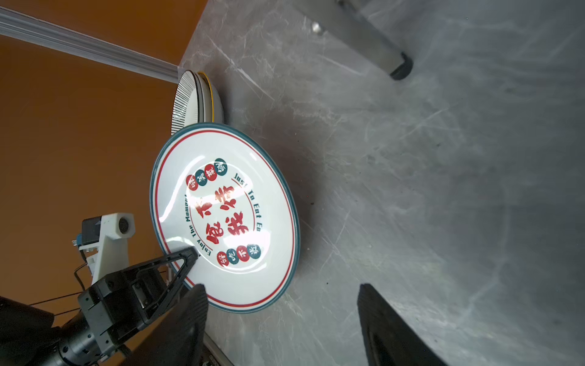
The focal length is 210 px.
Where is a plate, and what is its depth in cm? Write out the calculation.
Position in the image: (227, 215)
Opposite edges: (171, 139), (281, 294)
Apparent span = sqrt((281 - 171)**2 + (294 - 139)**2) = 190 px
Actual span ~ 19.3 cm
Depth = focal length * actual span / apparent span = 210 * 19.3 / 190 = 21.3 cm
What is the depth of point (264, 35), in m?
0.297
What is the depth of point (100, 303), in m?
0.210
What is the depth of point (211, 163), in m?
0.221
